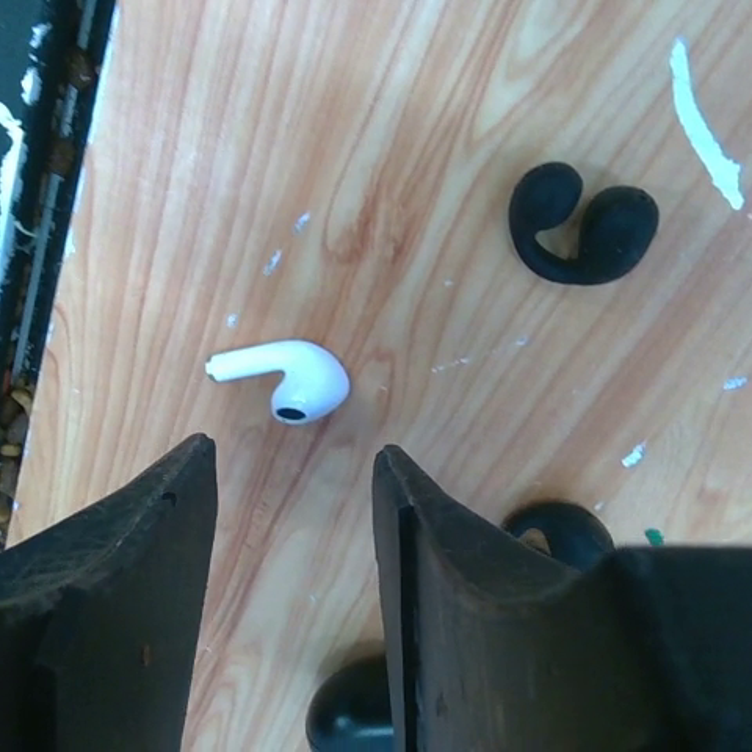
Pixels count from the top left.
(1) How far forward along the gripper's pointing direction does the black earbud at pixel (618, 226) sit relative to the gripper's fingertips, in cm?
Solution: 1.5 cm.
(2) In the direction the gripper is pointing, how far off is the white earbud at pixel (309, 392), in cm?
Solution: 1.3 cm.
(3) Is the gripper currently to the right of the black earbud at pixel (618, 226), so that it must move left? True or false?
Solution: False.
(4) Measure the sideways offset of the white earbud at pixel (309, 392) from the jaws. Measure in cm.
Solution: Right 0.4 cm.
